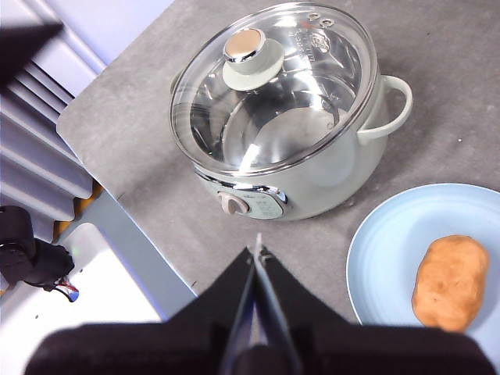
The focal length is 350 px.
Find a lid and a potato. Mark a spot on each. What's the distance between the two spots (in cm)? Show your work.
Lid: pixel (231, 109), depth: about 48.7 cm
Potato: pixel (447, 300), depth: about 30.6 cm
Gap across the image: about 28.6 cm
Depth gap = 48.7 - 30.6 = 18.1 cm
Total distance = sqrt(gap across the image^2 + depth gap^2) = sqrt(28.6^2 + 18.1^2) = 33.8 cm
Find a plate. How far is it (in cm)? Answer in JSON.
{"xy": [391, 241], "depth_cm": 39.0}
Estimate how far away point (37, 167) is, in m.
1.36
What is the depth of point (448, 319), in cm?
30.4
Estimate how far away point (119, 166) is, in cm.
61.2
